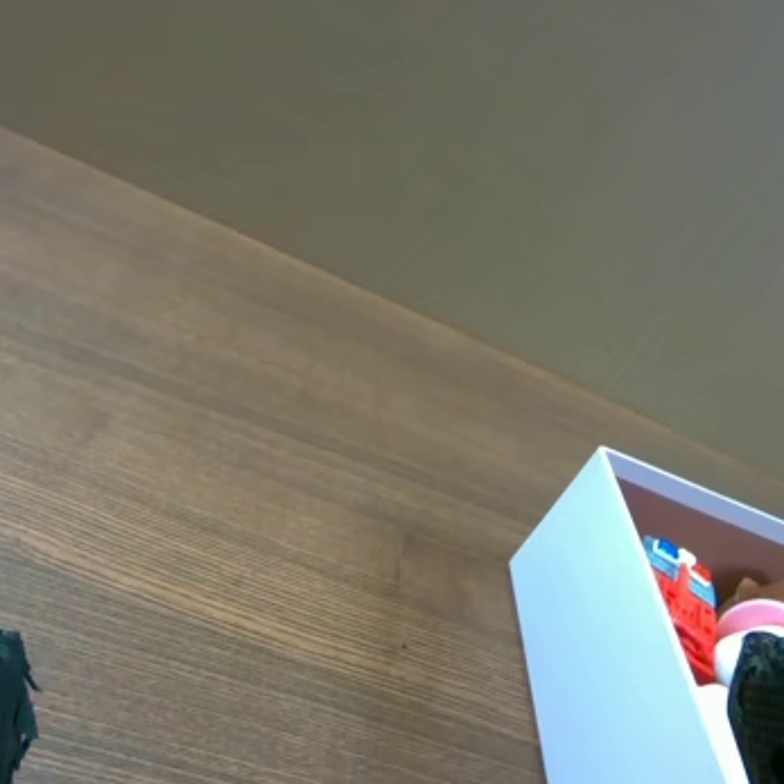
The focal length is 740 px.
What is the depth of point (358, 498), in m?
0.403
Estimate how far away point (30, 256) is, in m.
0.447
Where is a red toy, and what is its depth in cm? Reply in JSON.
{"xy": [685, 579], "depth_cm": 34.4}
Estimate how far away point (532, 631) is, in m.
0.362
